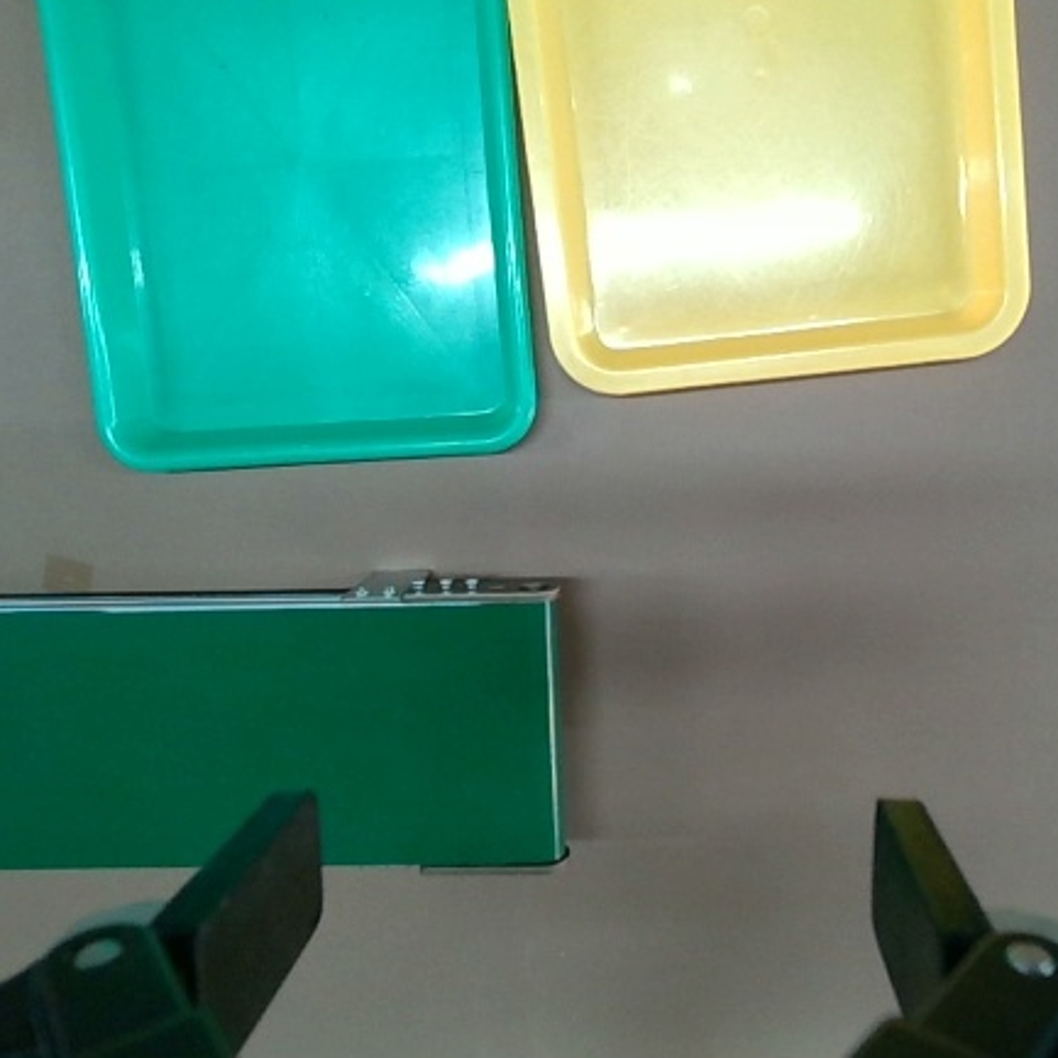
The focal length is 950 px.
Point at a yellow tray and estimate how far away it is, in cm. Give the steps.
Position in the image: (768, 84)
Edges: (525, 143), (1018, 114)
Size in the image = sqrt((1018 - 525)**2 + (143 - 114)**2) = 494 px
Physical size ~ 26.5 cm
Distance = focal length * physical size / size in the image = 950 * 26.5 / 494 = 51.0 cm
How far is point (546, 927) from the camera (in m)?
0.598
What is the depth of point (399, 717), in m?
0.511
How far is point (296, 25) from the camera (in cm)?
52.7
